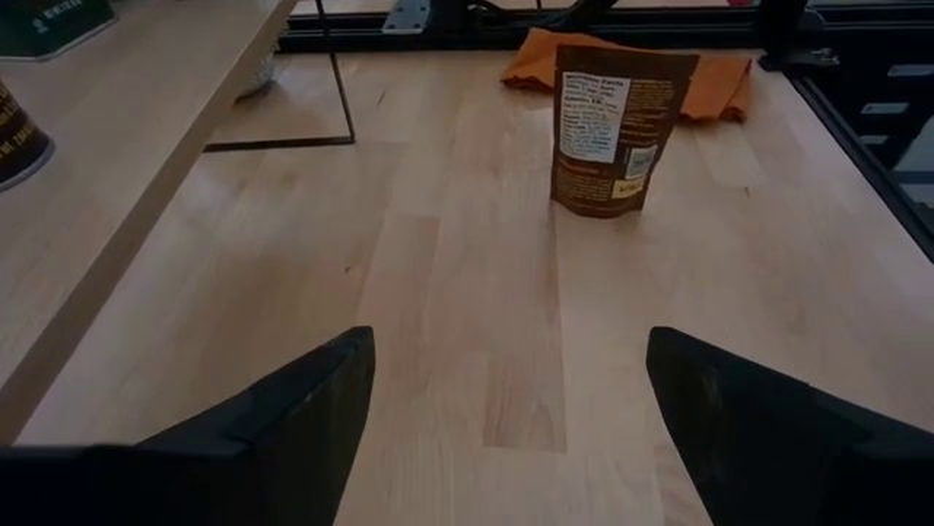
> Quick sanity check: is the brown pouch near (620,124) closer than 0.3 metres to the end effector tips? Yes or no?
yes
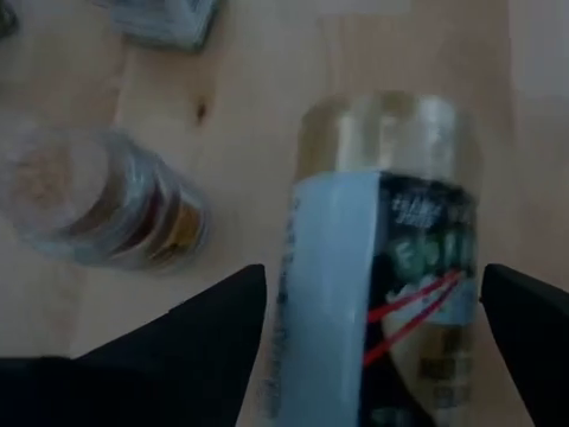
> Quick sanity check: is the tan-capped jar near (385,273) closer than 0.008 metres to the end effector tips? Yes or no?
no
